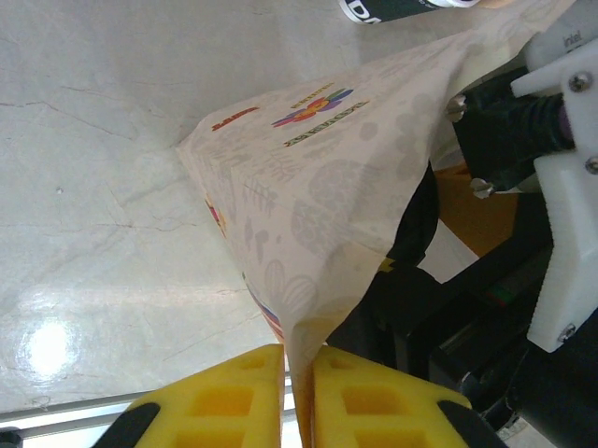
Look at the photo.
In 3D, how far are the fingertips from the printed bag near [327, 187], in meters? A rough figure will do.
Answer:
Approx. 0.05 meters.
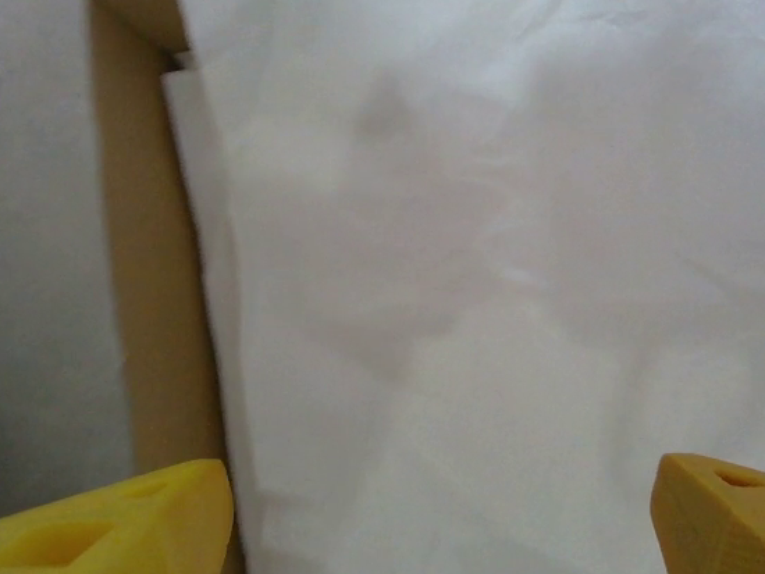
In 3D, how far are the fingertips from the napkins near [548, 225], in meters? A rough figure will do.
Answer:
Approx. 0.08 meters.
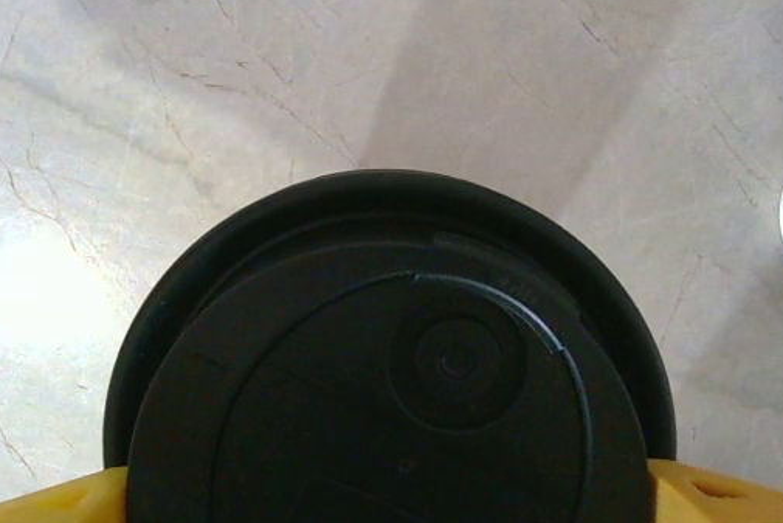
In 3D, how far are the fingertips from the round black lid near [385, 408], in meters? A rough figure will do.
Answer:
Approx. 0.02 meters.
